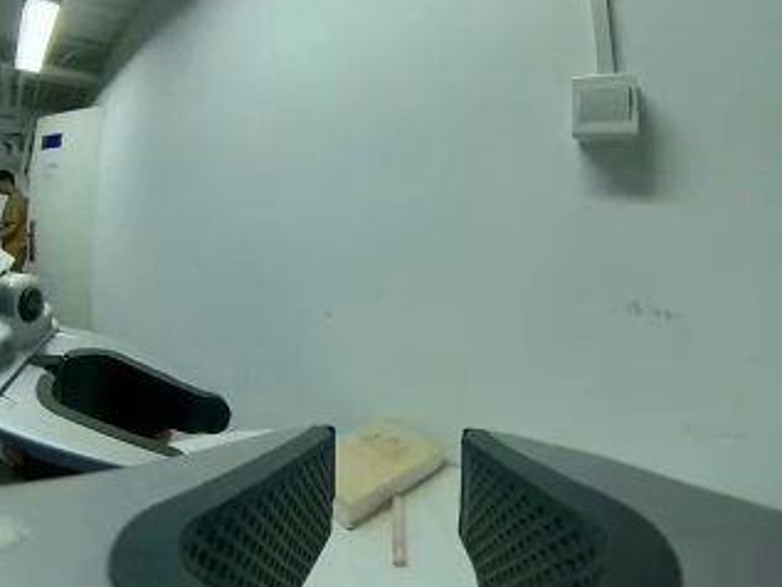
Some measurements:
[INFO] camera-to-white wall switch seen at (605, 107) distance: 43.0cm
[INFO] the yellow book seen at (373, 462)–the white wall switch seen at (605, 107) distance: 60.6cm
